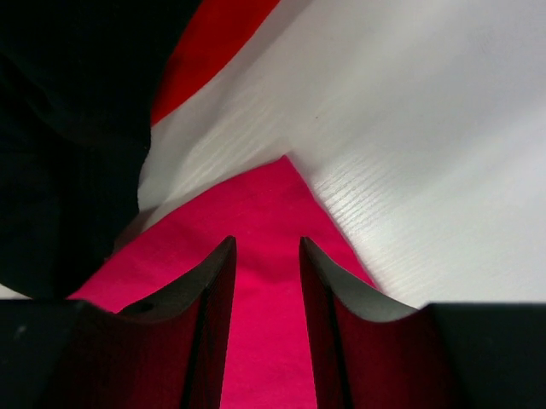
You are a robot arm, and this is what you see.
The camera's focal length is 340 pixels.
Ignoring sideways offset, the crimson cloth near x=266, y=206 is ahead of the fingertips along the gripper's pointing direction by 3.0 cm.
